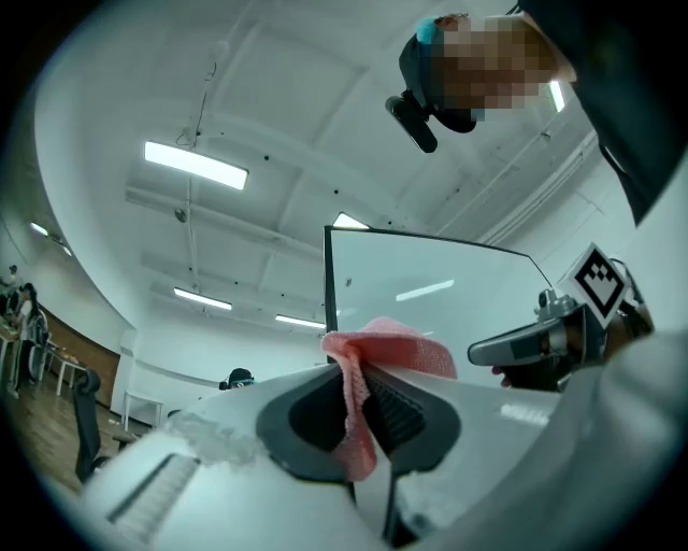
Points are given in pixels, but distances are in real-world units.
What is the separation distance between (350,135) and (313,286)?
2.734m

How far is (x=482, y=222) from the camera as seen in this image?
7.130 feet

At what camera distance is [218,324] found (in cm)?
332.4

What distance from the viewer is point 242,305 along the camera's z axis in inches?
129.44

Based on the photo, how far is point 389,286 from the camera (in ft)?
1.195

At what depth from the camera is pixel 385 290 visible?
0.356 m

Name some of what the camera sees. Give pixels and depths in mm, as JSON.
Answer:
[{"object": "cloth", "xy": [384, 350], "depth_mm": 103}]

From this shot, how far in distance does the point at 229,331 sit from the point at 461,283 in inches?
180.05

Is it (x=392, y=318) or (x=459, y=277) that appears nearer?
(x=392, y=318)

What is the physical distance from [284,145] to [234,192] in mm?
971

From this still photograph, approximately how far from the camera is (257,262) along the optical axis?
2730 millimetres

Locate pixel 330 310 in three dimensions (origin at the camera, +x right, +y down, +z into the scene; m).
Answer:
(-0.036, 0.057, 0.303)

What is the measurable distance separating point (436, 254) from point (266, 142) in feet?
7.609

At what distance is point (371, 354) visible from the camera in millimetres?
104

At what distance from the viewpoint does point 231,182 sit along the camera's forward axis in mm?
1141

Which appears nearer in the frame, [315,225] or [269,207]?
[269,207]

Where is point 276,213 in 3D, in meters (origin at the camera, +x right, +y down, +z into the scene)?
(-1.117, -1.031, 2.273)

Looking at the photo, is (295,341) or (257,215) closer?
(257,215)
